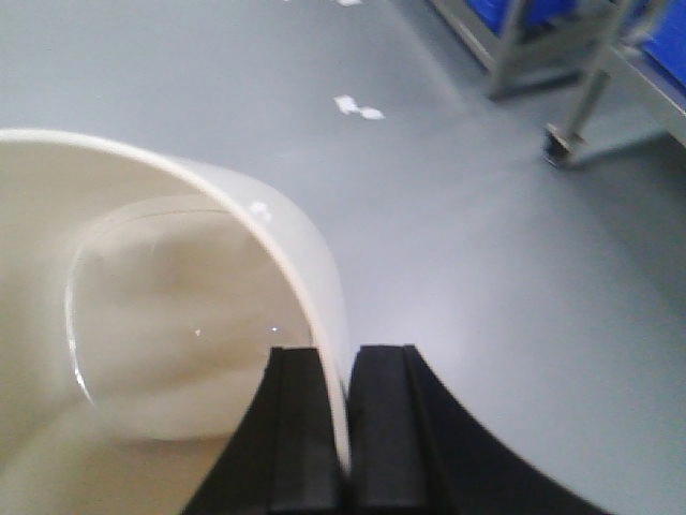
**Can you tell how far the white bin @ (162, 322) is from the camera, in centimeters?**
22.9 cm, roughly.

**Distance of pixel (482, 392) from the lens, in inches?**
Close to 43.9 in.

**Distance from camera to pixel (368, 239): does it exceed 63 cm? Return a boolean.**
True

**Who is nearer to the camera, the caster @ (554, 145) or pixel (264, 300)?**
The nearer one is pixel (264, 300).

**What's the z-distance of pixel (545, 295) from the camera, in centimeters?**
That's 124.8 cm.

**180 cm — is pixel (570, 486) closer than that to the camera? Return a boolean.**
True

